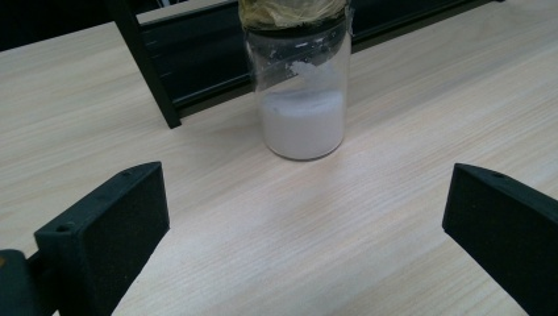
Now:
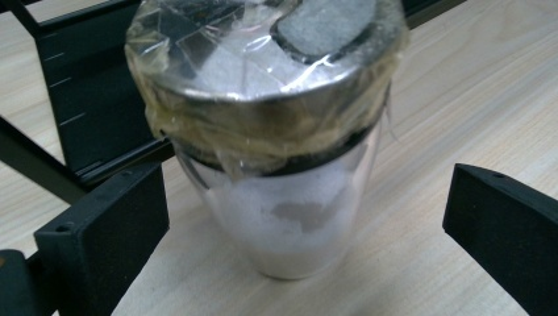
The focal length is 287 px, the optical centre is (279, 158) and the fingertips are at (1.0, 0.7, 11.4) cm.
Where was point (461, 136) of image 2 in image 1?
[432, 94]
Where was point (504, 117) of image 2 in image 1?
[468, 84]
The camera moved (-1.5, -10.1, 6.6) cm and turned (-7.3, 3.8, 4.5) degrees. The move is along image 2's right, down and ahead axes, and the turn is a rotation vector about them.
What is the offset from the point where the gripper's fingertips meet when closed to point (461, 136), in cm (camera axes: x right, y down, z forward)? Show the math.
Match in image 1: (432, 94)
Lens distortion: small
Corrected for the turn = (432, 94) rotated by (7.3, -3.8, -4.5) degrees = (407, 46)
Shift in y = 46 - 136 = -90 px
Pixels from centre = 46 - 158 = -112 px
Depth = (focal length * move down - pixels from centre * move ahead) / shift = (287 * (-10.1) - (-112) * 6.6) / (-90) = (-2898.7 - (-739.2)) / (-90) = -2159.5 / (-90) = 24.0 cm
Right of the camera ~ 15.4 cm
Down from the camera ~ -1.9 cm
Offset = (right, down, depth) - fingertips = (15.4, -1.9, 24.0) - (1.0, 0.7, 11.4) = (14.4, -2.6, 12.6) cm
Between the fingers? no
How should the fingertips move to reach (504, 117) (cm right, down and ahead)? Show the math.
Match in image 1: (468, 84)
Lens distortion: small
Corrected for the turn = (468, 84) rotated by (7.3, -3.8, -4.5) degrees = (442, 33)
Shift in y = 33 - 117 = -84 px
Pixels from centre = 33 - 158 = -125 px
Depth = (focal length * move down - pixels from centre * move ahead) / shift = (287 * (-10.1) - (-125) * 6.6) / (-84) = (-2898.7 - (-825)) / (-84) = -2073.7 / (-84) = 24.7 cm
Right of the camera ~ 19.6 cm
Down from the camera ~ -3.6 cm
Offset = (right, down, depth) - fingertips = (19.6, -3.6, 24.7) - (1.0, 0.7, 11.4) = (18.6, -4.3, 13.3) cm
Between the fingers? no
